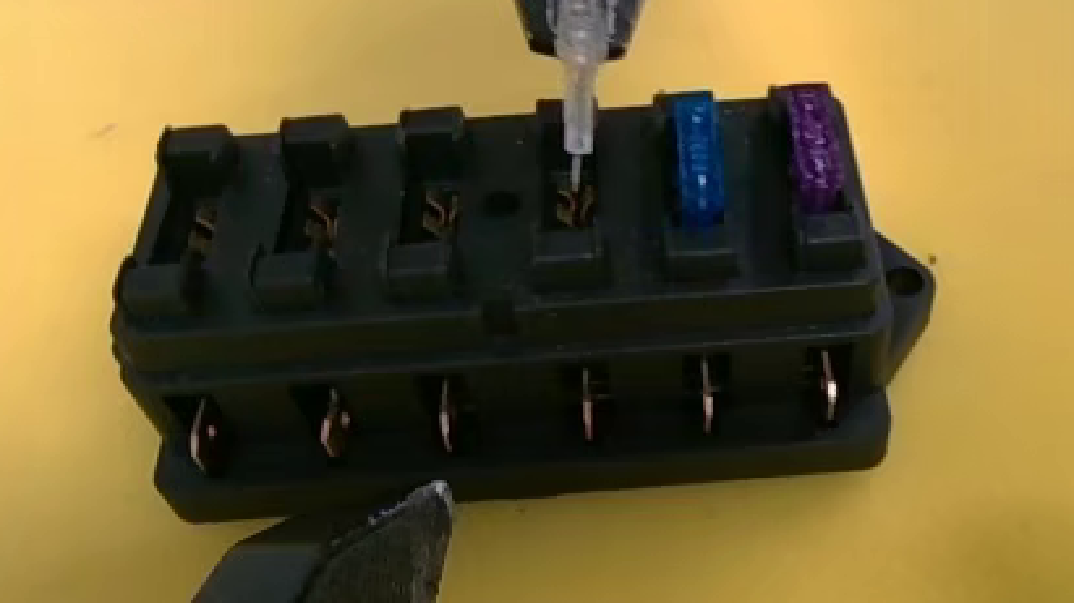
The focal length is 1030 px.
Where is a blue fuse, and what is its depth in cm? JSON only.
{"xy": [699, 168], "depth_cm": 11.6}
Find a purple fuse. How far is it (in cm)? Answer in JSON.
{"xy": [816, 147], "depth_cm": 11.8}
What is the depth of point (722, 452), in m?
0.123
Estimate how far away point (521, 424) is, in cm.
12.3
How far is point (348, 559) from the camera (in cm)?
7.7
